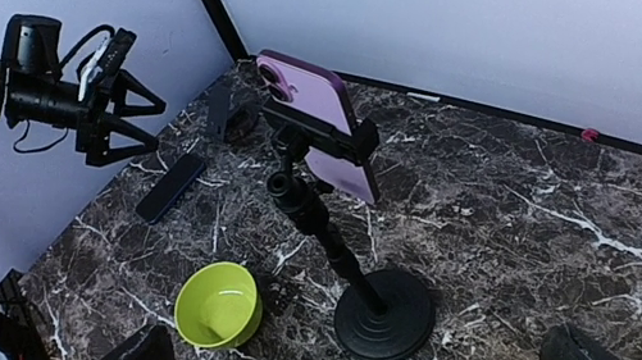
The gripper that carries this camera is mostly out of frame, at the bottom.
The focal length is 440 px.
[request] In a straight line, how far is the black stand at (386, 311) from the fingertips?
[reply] approx 37.7 centimeters
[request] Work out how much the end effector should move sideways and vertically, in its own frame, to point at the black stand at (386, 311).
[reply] 3.1 centimeters to the right, 27.5 centimeters down
